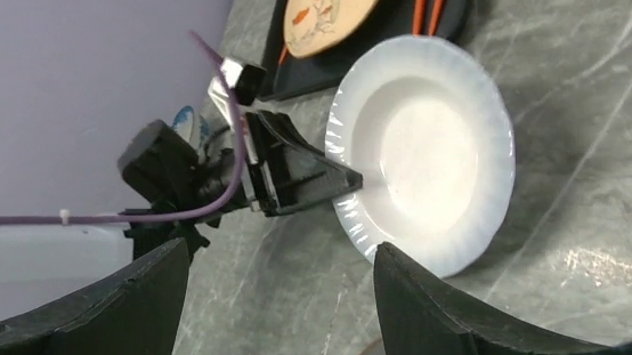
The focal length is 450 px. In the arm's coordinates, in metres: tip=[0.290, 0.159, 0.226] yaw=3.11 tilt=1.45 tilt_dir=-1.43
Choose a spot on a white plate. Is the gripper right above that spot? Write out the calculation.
White plate: pixel (418, 118)
Where the gripper would land: (577, 330)
Offset right in the image ~ -0.054 m
Offset up in the image ~ 0.168 m
Image right, in the arm's axes = (cos(yaw), sin(yaw)) = (cos(3.11), sin(3.11)) = (-1.000, 0.032)
Image up, in the arm's axes = (-sin(yaw), cos(yaw)) = (-0.032, -1.000)
Move = offset right * image right + offset up * image up = -0.054 * (-1.000, 0.032) + 0.168 * (-0.032, -1.000) = (0.049, -0.170) m
Goal = tip + move = (0.290, 0.159) + (0.049, -0.170) = (0.339, -0.011) m
Length of the move = sqrt(0.049**2 + (-0.170)**2) = 0.177 m
Lined up (within 0.02 m)? 0.177 >= 0.02, so no
